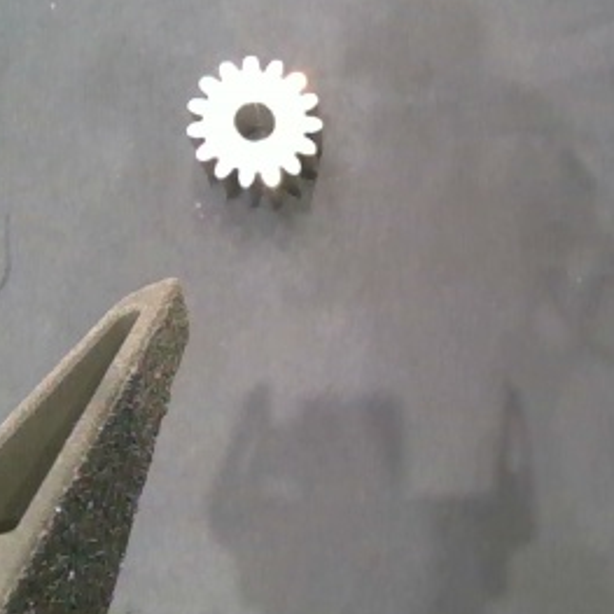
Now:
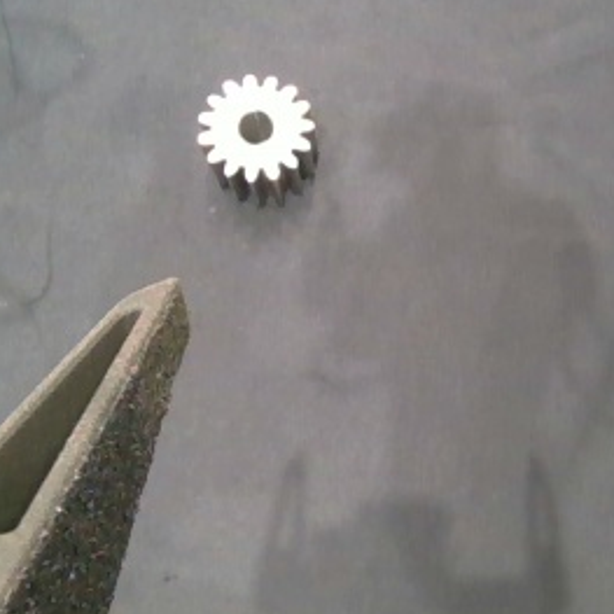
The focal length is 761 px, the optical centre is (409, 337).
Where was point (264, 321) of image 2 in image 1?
[250, 337]
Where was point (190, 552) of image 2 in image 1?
[156, 585]
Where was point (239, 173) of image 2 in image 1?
[232, 176]
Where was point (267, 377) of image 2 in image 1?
[250, 400]
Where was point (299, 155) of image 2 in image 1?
[303, 158]
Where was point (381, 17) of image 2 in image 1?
out of view
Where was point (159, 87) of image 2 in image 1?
[143, 53]
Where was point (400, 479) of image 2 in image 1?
[388, 520]
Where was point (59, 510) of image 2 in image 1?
on the gripper
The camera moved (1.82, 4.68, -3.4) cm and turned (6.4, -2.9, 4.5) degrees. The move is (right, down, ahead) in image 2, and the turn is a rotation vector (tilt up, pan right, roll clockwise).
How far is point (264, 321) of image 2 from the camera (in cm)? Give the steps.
Same point in image 1: (250, 337)
Lens distortion: small
With the camera's turn undone = (250, 337) rotated by (-6.4, 2.9, -4.5) degrees = (293, 433)
Parallax in y = 433 - 321 = 112 px
Pixels from centre = 433 - 337 = 96 px
Depth = (focal length × move down - pixels from centre × move ahead) / parallax = (761 × 4.68 - 96 × (-3.4)) / 112 = (3561.48 - (-326.4)) / 112 = 3887.88 / 112 = 34.7 cm
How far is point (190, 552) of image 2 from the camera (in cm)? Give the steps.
Same point in image 1: (156, 585)
Lens distortion: small
With the camera's turn undone = (156, 585) rotated by (-6.4, 2.9, -4.5) degrees = (212, 697)
Parallax in y = 697 - 552 = 145 px
Pixels from centre = 697 - 337 = 360 px
Depth = (focal length × move down - pixels from centre × move ahead) / parallax = (761 × 4.68 - 360 × (-3.4)) / 145 = (3561.48 - (-1224)) / 145 = 4785.48 / 145 = 33.0 cm
